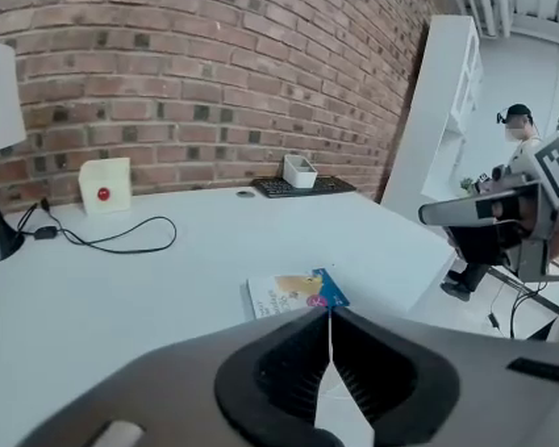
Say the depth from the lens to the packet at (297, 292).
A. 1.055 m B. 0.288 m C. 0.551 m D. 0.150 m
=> B.
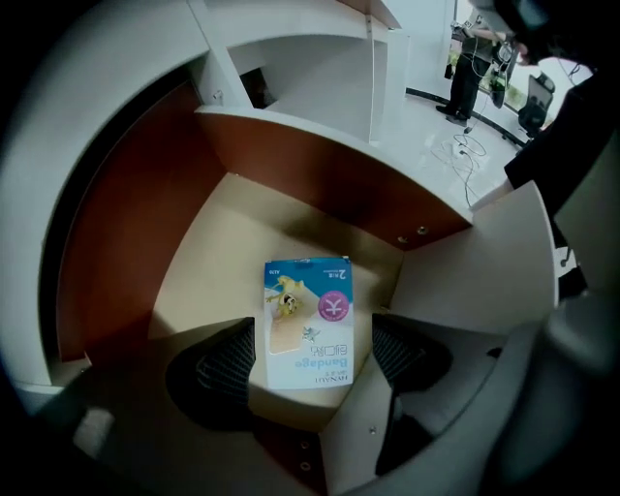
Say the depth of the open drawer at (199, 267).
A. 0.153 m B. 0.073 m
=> A.
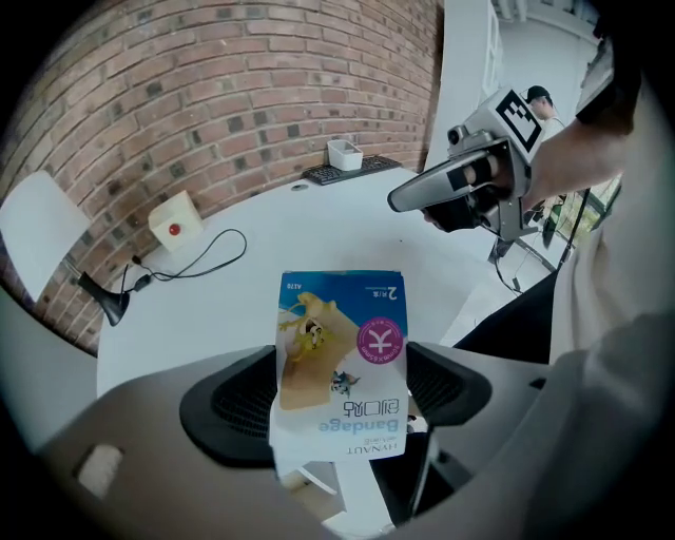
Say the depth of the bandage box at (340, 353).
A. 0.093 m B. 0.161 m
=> A.
